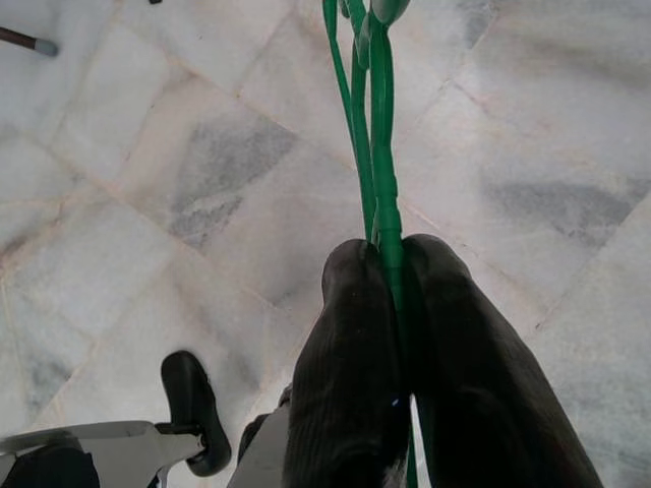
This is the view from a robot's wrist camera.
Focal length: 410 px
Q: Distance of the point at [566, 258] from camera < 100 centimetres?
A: yes
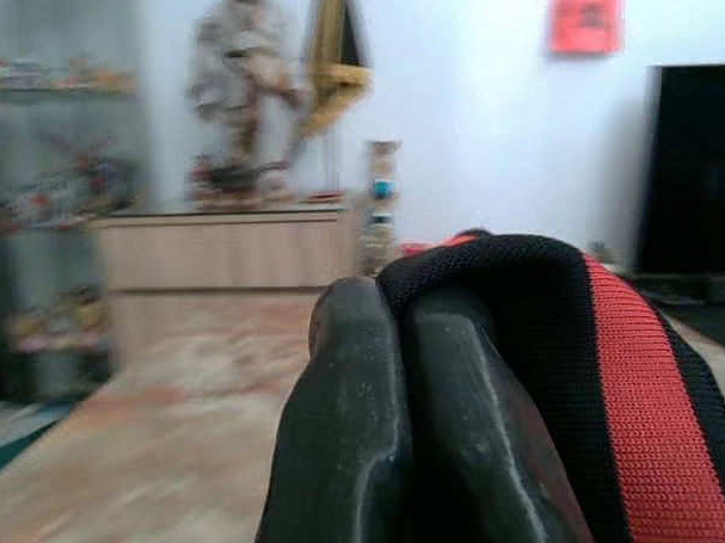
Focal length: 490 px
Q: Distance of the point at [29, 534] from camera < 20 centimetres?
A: no
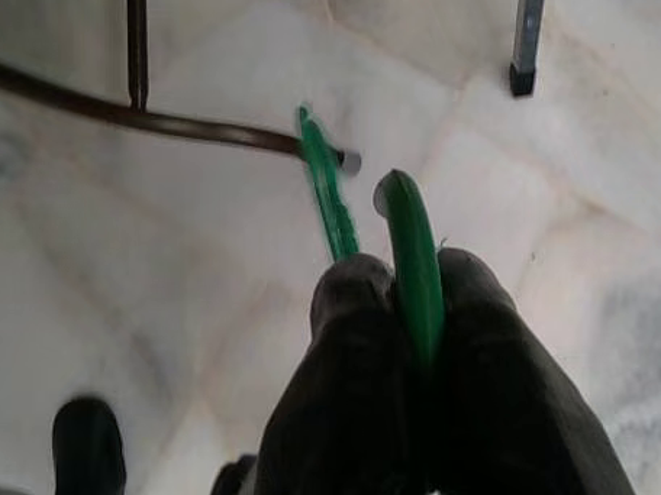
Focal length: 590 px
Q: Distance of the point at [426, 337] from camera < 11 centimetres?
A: yes
